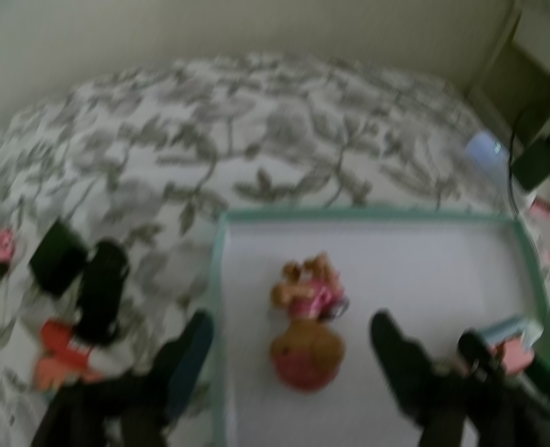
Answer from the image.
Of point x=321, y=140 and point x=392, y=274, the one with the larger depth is point x=321, y=140.
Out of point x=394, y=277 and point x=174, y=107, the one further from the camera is point x=174, y=107.
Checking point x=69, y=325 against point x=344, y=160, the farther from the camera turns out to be point x=344, y=160.
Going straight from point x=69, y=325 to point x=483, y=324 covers 341 millimeters.
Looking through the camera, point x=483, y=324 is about 163 millimeters away.
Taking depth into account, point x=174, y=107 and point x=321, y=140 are 176 millimeters apart.
